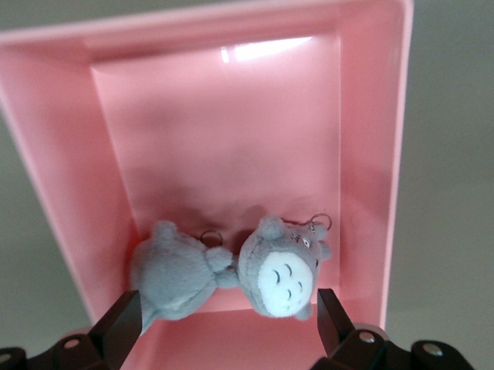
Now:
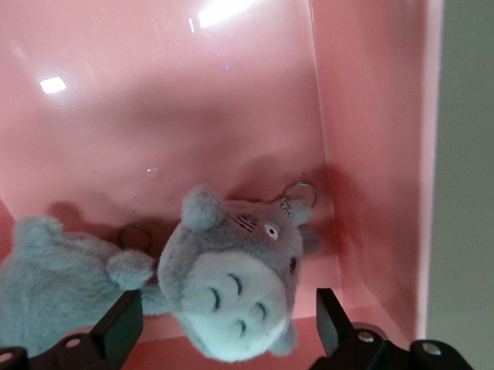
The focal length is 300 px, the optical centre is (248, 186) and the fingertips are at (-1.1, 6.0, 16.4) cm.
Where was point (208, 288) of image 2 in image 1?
[274, 271]
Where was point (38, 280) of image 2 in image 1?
[170, 259]
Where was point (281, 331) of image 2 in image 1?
[306, 302]
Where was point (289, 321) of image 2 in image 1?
[310, 297]
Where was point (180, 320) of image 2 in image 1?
[252, 289]
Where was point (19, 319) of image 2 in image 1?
[159, 280]
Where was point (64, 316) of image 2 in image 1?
[184, 281]
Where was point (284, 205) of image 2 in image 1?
[311, 227]
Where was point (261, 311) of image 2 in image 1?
[300, 287]
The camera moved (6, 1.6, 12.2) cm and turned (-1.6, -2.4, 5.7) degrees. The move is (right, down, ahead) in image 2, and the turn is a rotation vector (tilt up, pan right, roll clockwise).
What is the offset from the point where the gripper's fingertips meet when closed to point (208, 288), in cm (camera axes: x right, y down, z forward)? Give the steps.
In image 1: (274, 271)
Lens distortion: small
With the camera's turn undone = (274, 271) rotated by (1.6, 2.4, -5.7) degrees = (294, 259)
Shift in x = 294 - 208 = 86 px
Pixels from centre = 294 - 248 = 46 px
Depth = (focal length * move right - pixels from centre * move ahead) / shift = (300 * 6 - 46 * 12.2) / 86 = (1800 - 561.2) / 86 = 1238.8 / 86 = 14.4 cm
Right of the camera = (x - centre x) * depth / focal length = (208 - 248) * 14.4 / 300 = -1.9 cm
Down from the camera = (y - centre y) * depth / focal length = (288 - 186) * 14.4 / 300 = 4.9 cm
From the fingertips = (right, down, depth) - fingertips = (-1.9, 4.9, 14.4) - (-1.1, 6.0, 16.4) = (-0.8, -1.1, -2.0) cm
Is that point where the fingertips would close? maybe
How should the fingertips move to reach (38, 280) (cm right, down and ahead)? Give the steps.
In image 1: (170, 259)
Lens distortion: small
With the camera's turn undone = (170, 259) rotated by (1.6, 2.4, -5.7) degrees = (191, 256)
Shift in x = 191 - 38 = 153 px
Pixels from centre = 191 - 248 = -57 px
Depth = (focal length * move right - pixels from centre * move ahead) / shift = (300 * 6 - (-57) * 12.2) / 153 = (1800 - (-695.4)) / 153 = 2495.4 / 153 = 16.3 cm
Right of the camera ~ -11.6 cm
Down from the camera ~ 5.2 cm
From the fingertips = (right, down, depth) - fingertips = (-11.6, 5.2, 16.3) - (-1.1, 6.0, 16.4) = (-10.5, -0.8, -0.1) cm
Is that point where the fingertips would close? no
